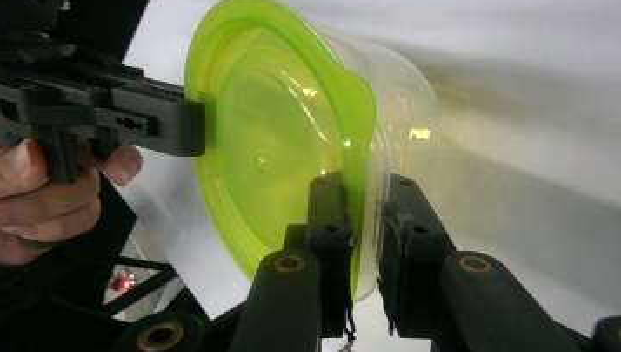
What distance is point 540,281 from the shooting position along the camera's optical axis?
124 millimetres

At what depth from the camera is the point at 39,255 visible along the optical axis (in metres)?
0.249

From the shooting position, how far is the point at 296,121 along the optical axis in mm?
115

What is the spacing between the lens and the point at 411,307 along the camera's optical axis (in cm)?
7.6

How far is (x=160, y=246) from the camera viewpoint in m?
0.297

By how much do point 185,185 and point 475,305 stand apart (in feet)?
0.883

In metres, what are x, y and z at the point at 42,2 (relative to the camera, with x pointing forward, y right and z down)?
(0.198, -0.136, -0.088)

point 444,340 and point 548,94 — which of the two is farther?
point 548,94

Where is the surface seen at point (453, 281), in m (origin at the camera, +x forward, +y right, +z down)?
(0.065, 0.025, 0.019)

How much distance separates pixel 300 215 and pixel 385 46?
0.367ft

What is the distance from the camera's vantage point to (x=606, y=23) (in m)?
0.130

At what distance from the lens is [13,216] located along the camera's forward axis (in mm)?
196

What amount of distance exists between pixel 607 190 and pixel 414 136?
0.224 ft

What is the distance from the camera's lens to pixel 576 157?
12.6 centimetres

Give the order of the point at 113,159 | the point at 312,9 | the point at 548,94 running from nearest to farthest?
the point at 548,94 → the point at 113,159 → the point at 312,9

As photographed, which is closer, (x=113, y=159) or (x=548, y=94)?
(x=548, y=94)

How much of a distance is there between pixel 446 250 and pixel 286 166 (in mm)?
68

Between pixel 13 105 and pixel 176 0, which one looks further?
pixel 176 0

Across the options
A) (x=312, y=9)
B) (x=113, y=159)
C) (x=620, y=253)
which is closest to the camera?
(x=620, y=253)

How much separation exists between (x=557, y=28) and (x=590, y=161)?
0.176 feet

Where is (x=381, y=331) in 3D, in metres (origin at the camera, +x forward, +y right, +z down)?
(0.157, 0.030, 0.066)

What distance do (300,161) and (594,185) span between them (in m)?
0.097

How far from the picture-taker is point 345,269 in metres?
0.076
